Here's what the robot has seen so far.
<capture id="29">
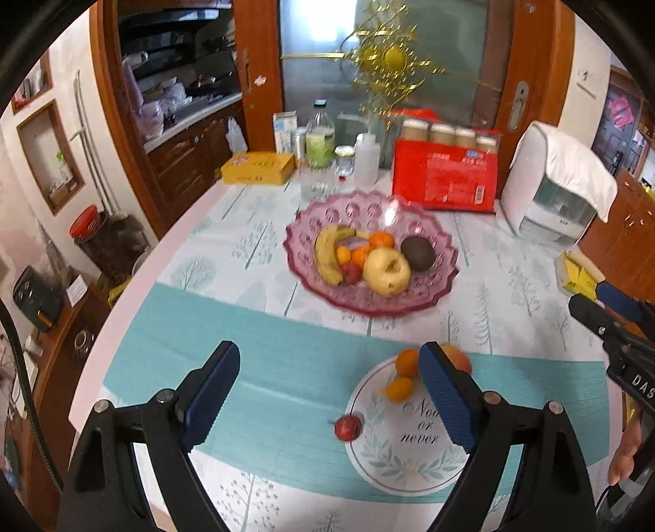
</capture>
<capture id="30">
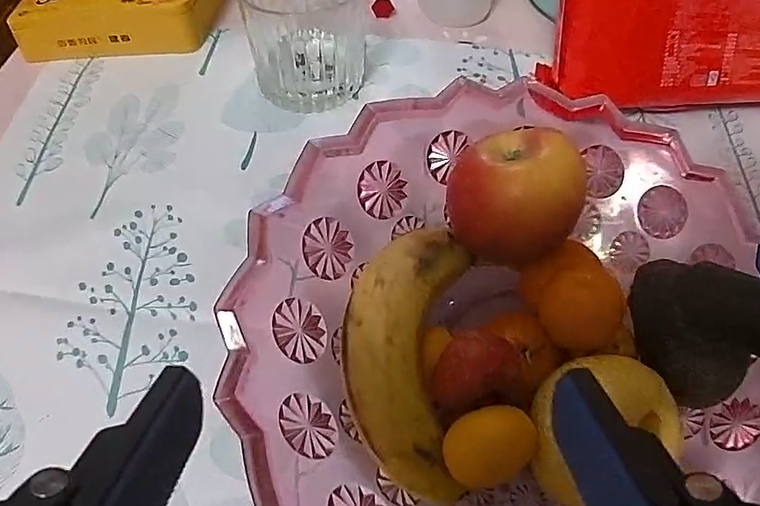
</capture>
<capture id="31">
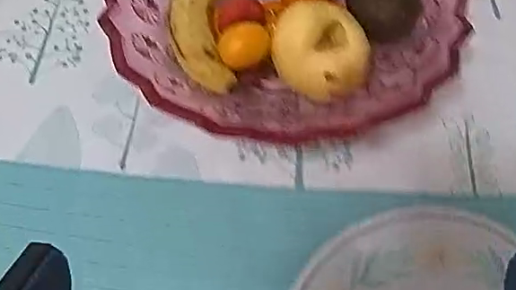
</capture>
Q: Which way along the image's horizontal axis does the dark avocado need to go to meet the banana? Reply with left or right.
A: left
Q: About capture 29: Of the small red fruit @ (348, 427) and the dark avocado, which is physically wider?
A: the dark avocado
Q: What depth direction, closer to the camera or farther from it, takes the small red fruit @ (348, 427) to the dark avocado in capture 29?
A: farther
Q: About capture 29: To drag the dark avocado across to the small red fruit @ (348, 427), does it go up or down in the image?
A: down
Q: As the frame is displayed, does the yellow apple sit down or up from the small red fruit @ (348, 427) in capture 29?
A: up
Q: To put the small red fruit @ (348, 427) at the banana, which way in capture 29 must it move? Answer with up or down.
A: up
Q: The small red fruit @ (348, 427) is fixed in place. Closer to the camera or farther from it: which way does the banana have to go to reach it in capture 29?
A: closer
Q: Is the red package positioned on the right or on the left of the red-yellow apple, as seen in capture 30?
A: right
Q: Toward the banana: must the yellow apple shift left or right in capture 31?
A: left
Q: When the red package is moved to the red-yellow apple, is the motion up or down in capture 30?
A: down
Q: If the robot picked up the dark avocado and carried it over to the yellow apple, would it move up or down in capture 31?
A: down
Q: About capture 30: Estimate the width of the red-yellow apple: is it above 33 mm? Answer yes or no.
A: yes
